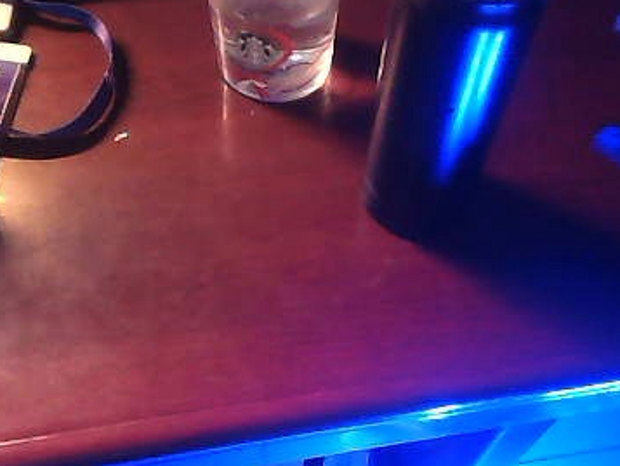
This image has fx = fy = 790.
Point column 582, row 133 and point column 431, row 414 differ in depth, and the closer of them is point column 431, row 414.
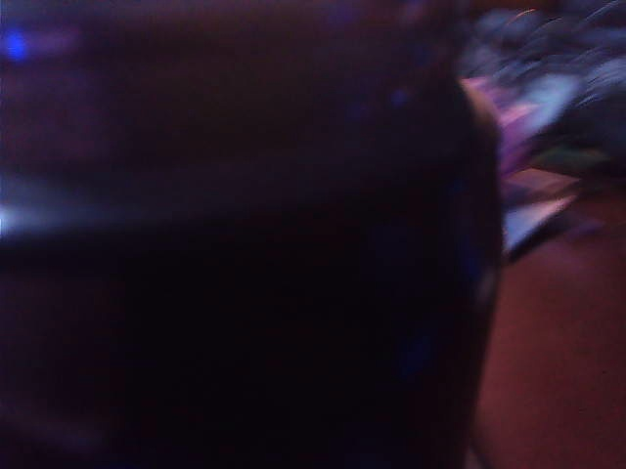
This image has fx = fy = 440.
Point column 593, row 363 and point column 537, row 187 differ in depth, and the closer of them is point column 593, row 363.
